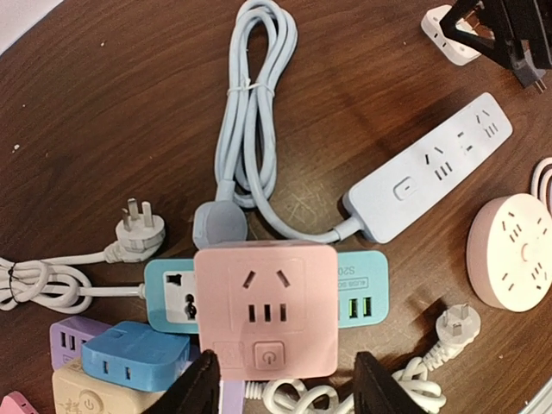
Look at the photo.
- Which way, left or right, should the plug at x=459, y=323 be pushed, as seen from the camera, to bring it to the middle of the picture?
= left
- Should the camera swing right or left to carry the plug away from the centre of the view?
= left
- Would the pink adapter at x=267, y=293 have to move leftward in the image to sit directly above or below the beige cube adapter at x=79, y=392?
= yes
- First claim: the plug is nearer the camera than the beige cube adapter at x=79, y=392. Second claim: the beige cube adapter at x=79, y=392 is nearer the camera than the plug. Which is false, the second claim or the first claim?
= the first claim
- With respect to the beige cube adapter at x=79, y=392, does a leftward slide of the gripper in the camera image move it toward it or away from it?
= toward it
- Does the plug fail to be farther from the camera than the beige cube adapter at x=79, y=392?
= no
